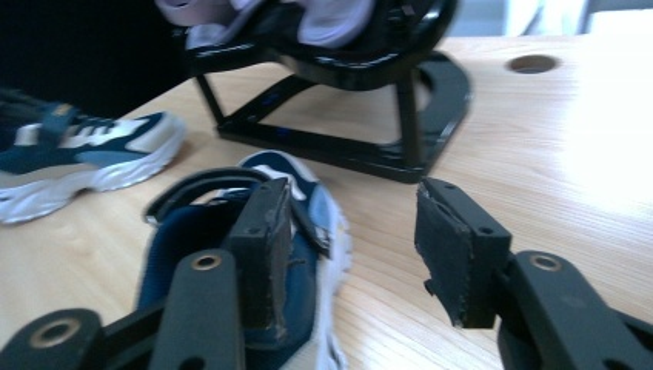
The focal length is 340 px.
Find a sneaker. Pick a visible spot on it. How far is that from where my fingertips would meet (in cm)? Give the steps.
Where the fingertips would meet: at (352, 203), depth ≈ 11.2 cm
Sneaker: at (76, 151), depth ≈ 34.5 cm
Ahead = object depth - fingertip depth = 34.5 - 11.2 = 23.3 cm
Right of the fingertips ≈ -26.8 cm
Down from the fingertips ≈ -4.0 cm
Distance = √(ahead² + right² + down²) = √(23.3² + (-26.8)² + (-4.0)²) = 35.7 cm
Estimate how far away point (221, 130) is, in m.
0.401
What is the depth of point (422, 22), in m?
0.205
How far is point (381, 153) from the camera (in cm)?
28.8
